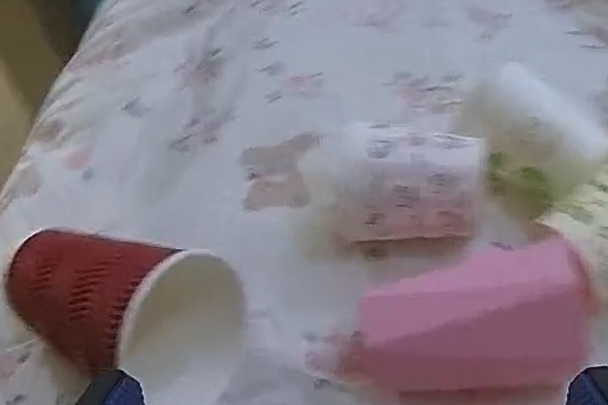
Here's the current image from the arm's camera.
Q1. To get the pink cup out of the picture by the shortest sideways route, do I slide it left or right? Answer in JSON.
A1. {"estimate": "right"}

Q2. Which half of the picture (right or left) would you mask so that the pink cup stays visible? Answer in JSON.
A2. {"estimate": "left"}

